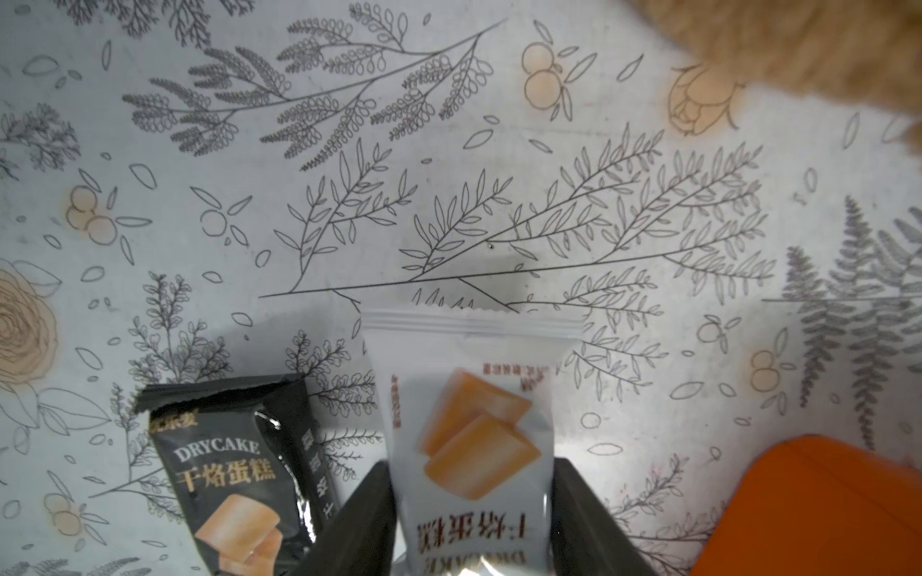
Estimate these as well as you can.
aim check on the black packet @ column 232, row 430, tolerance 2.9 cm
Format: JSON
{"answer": false}

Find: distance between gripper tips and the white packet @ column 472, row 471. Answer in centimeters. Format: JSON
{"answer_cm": 1.7}

